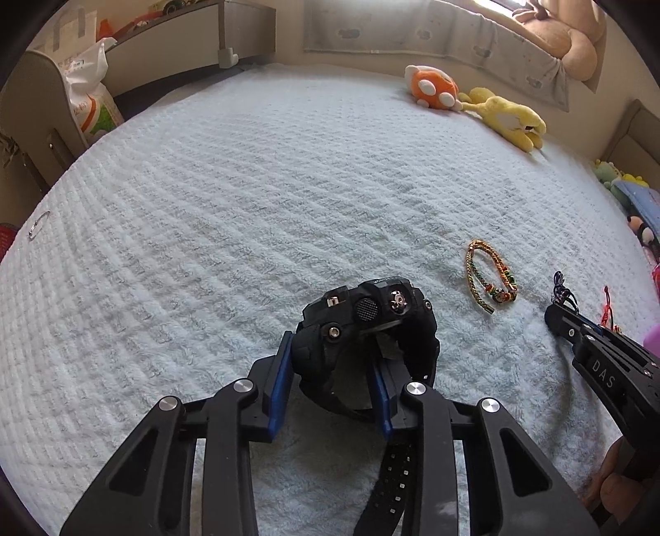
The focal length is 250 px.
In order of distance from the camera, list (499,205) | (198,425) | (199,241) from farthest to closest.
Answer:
(499,205), (199,241), (198,425)

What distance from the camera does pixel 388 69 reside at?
680mm

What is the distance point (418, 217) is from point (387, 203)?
0.089 ft

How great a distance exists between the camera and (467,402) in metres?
0.109

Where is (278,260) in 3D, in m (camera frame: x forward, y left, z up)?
(0.155, 0.032, 0.009)

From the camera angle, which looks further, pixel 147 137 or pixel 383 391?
pixel 147 137

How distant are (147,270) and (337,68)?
2.881 feet

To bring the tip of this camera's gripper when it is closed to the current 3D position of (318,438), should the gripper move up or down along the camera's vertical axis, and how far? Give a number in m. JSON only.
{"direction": "down", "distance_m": 0.039}

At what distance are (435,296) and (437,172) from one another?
164 millimetres

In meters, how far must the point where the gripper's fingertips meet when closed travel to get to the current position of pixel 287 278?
0.046

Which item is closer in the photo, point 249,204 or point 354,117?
point 249,204

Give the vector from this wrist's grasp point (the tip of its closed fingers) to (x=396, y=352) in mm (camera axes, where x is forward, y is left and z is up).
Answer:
(-33, -27, 4)

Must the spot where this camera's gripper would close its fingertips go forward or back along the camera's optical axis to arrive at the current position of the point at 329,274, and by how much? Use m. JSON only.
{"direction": "forward", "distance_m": 0.022}

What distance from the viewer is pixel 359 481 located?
0.283 ft

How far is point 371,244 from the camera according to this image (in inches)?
6.64

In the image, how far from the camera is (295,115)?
310 mm

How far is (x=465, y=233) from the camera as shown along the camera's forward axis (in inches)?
7.29

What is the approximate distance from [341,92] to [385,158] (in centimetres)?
30.9

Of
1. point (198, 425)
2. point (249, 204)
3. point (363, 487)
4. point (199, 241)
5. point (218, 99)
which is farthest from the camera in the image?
point (218, 99)

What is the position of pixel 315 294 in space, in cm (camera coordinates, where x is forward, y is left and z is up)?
(14.3, 0.8, -1.1)

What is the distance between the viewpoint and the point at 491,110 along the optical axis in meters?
0.394

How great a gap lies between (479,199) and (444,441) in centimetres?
24.6

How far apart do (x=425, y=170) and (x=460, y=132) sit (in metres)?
0.222

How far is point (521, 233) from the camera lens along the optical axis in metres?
0.203

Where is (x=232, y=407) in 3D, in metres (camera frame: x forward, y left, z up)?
(0.065, 0.029, -0.040)

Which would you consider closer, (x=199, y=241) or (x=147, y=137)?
(x=199, y=241)

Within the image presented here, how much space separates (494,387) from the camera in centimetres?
11.3
